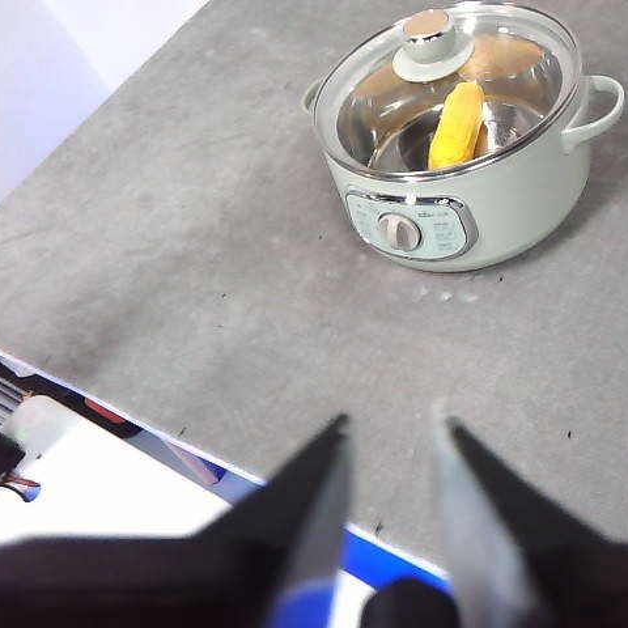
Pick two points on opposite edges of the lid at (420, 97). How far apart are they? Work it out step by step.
Physical size ≈ 23.5 cm
Opposite edges: (317, 128), (577, 51)
Size in pixels = √((577 − 317)² + (128 − 51)²) = 271 px
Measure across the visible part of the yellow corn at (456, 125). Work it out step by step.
Physical size ≈ 3.4 cm
Opposite edges: (439, 121), (477, 131)
Size in pixels = √((477 − 439)² + (131 − 121)²) = 39 px
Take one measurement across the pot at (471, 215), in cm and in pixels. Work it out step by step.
Physical size ≈ 24.4 cm
Opposite edges: (351, 222), (575, 42)
Size in pixels = √((575 − 351)² + (222 − 42)²) = 287 px
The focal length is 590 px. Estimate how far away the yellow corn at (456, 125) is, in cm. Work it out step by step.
Distance from the camera = focal length × physical size / size in pixels = 590 × 3.4 / 39 = 51.4 cm
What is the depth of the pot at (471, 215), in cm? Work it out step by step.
Distance from the camera = focal length × physical size / size in pixels = 590 × 24.4 / 287 = 50.2 cm
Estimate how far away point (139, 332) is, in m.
0.636
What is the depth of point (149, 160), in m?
0.822
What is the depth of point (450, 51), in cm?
49.4
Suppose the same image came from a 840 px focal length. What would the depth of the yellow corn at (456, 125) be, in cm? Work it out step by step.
Distance from the camera = focal length × physical size / size in pixels = 840 × 3.4 / 39 = 73.2 cm
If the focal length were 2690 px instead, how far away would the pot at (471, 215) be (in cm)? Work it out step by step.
Distance from the camera = focal length × physical size / size in pixels = 2690 × 24.4 / 287 = 228.7 cm
